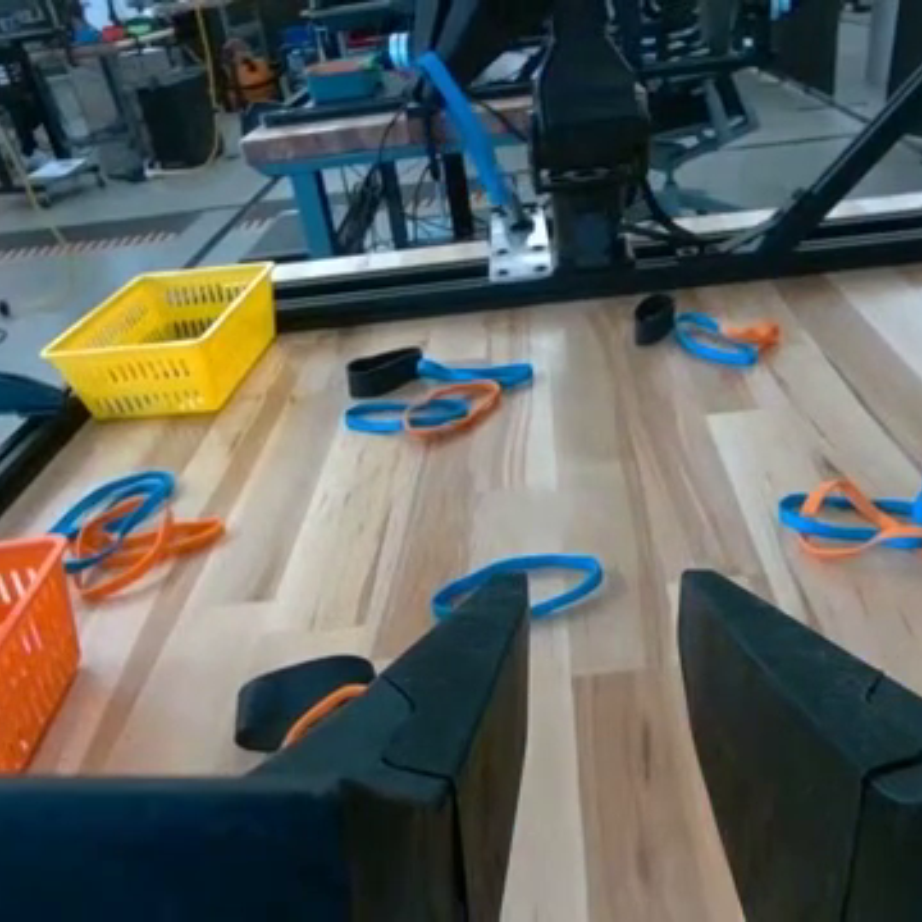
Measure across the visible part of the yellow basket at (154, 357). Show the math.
Physical size ≈ 15.6 cm
Opposite edges: (42, 355), (271, 334)
Size in the image = √((271 - 42)² + (355 - 334)²) = 230 px
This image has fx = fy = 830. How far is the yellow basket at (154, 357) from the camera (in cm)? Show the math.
Depth = focal length · physical size / size in the image = 830 · 15.6 / 230 = 56.3 cm
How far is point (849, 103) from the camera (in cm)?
429.3
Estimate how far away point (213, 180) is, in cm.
511.9
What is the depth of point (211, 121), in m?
5.543
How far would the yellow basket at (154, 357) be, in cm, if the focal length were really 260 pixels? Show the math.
Depth = focal length · physical size / size in the image = 260 · 15.6 / 230 = 17.6 cm
